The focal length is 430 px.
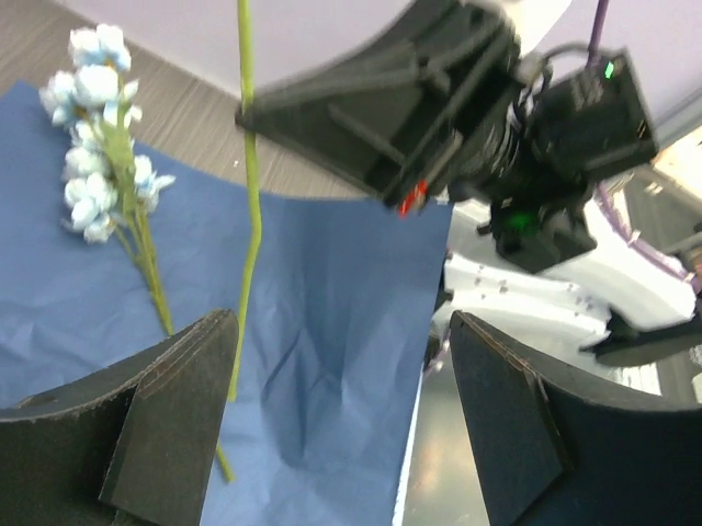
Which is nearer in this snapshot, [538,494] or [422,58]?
[538,494]

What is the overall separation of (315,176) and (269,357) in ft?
0.923

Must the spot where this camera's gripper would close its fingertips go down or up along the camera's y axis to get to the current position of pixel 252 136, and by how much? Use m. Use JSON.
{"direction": "up", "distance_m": 0.071}

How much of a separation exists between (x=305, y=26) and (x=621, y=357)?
1.817 ft

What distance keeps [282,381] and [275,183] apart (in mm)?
273

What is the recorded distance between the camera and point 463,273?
441mm

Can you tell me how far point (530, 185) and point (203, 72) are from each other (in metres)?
0.522

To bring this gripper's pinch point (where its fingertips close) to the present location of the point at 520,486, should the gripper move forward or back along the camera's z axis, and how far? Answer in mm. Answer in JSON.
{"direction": "back", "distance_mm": 60}

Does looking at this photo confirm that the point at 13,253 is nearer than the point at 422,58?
No

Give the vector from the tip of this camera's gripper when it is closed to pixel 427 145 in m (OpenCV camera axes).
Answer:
(0.040, -0.076, 0.058)

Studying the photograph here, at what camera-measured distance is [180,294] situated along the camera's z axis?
1.521 ft

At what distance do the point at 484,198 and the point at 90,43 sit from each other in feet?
1.442

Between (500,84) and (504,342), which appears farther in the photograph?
(500,84)

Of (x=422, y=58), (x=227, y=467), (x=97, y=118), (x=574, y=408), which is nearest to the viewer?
(x=574, y=408)

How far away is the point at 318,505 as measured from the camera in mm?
410

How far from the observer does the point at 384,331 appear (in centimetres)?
41.6

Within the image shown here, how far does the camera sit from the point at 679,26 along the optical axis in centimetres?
47.4

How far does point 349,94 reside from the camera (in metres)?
0.182

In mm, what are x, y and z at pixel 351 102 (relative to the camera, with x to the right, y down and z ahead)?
(0, -70, 185)

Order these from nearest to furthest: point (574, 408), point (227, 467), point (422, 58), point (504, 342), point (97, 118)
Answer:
point (574, 408)
point (504, 342)
point (422, 58)
point (227, 467)
point (97, 118)

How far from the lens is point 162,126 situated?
0.552 meters

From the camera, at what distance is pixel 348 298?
1.458 feet

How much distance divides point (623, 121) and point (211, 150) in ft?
1.570

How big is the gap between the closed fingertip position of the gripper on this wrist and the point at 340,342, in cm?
29.3

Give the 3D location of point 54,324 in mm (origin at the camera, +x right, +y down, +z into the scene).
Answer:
(-279, 56, 400)

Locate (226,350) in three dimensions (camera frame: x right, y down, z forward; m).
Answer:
(-0.039, 0.027, 0.134)

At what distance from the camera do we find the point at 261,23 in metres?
0.571
